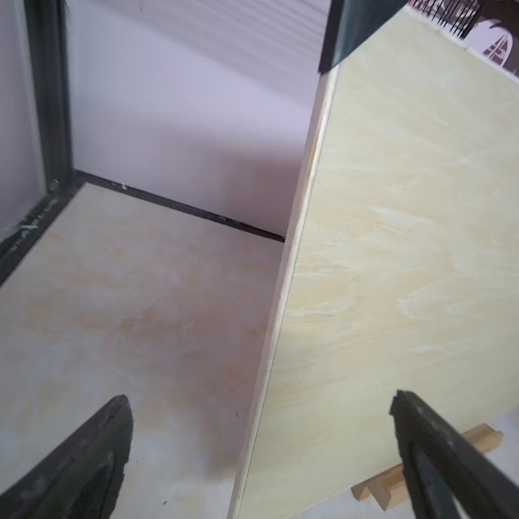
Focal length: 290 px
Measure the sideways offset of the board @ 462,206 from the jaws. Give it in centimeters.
12.6 to the right
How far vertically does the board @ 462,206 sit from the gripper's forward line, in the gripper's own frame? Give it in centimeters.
2.9 up
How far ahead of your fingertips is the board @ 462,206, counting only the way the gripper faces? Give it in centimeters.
10.9
